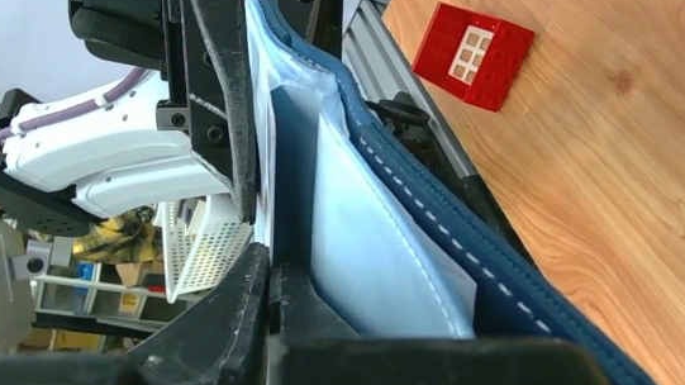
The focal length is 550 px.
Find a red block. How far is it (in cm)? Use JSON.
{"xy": [472, 48], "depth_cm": 41.2}
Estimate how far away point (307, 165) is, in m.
0.113
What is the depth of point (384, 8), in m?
0.693
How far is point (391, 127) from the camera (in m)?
0.525
